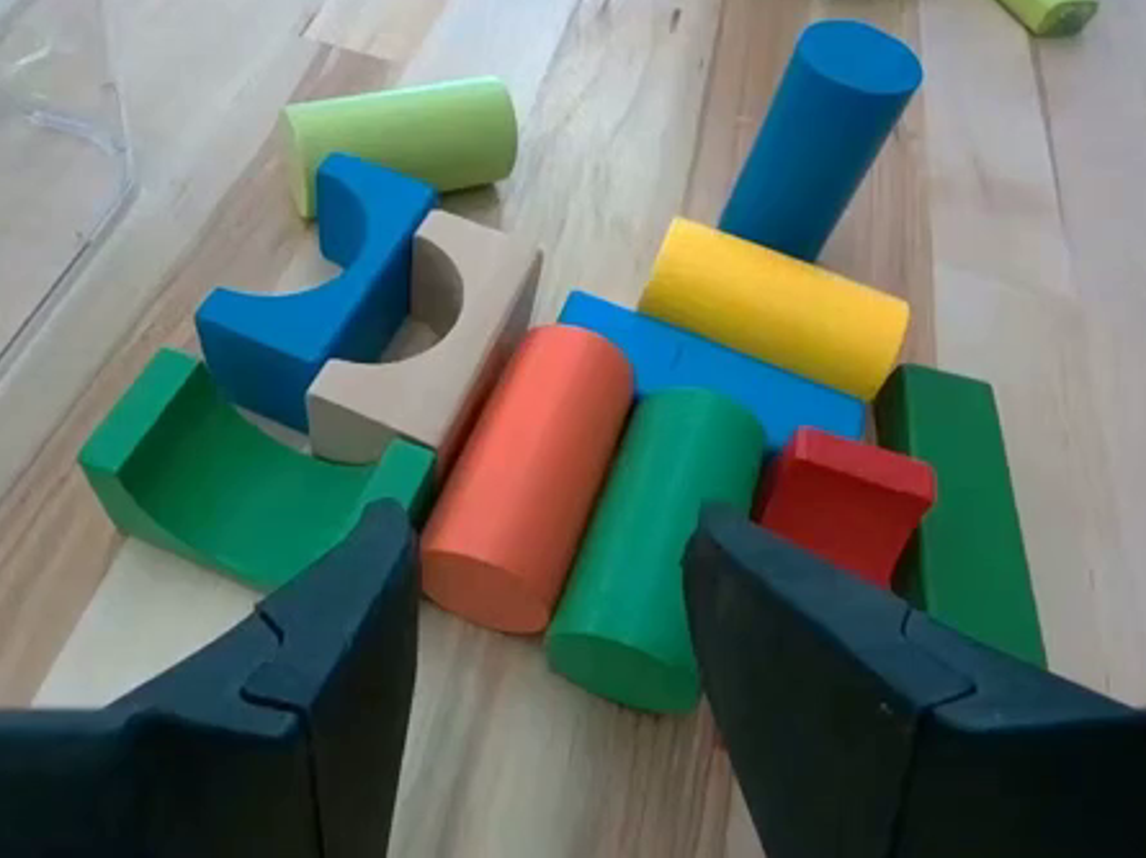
Suppose a haze effect is added that grows stronger toward the top of the picture; which of the red block seen at (851,493) or the blue cylinder seen at (851,83) looks hazier?
the blue cylinder

Which side of the orange cylinder seen at (524,485), left or right from the camera's view, is nearer to the red block seen at (851,493) for a hand to reach in?
right

To crop the orange cylinder seen at (524,485) out of this picture while leaving the blue cylinder seen at (851,83) in, which edge, right or left, should the crop come from?
left

